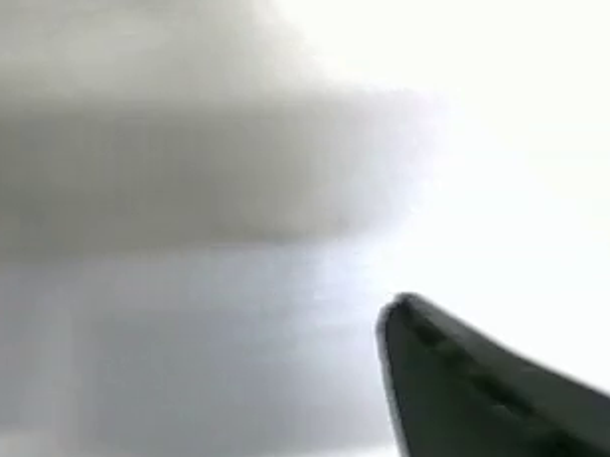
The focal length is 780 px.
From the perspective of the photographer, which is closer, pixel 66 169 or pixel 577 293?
pixel 66 169

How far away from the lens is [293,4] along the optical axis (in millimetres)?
167

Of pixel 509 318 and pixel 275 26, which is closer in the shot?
pixel 275 26

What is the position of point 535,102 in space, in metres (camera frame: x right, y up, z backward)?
(0.051, 0.029, -0.184)

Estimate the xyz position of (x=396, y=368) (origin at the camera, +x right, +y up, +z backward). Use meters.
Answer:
(0.015, -0.025, -0.142)

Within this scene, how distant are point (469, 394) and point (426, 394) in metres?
0.019

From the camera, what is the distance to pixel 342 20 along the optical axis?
17.0 cm

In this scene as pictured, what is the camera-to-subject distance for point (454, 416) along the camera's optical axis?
11.2 centimetres

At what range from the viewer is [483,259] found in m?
0.195

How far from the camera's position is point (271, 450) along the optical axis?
206 mm

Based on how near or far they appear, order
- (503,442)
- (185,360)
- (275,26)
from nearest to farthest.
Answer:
(503,442) < (275,26) < (185,360)

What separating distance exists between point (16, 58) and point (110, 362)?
77mm

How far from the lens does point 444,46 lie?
176mm

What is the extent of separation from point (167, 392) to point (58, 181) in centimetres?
6.1

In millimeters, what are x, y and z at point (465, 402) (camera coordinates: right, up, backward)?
(20, -23, -108)

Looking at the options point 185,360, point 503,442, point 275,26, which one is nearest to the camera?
point 503,442

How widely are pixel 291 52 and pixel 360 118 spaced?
22mm

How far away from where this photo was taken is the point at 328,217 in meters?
0.185

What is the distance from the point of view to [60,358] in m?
0.187

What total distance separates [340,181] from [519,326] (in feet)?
0.195

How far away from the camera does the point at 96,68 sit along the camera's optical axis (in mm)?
165

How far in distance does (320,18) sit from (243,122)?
1.11 inches
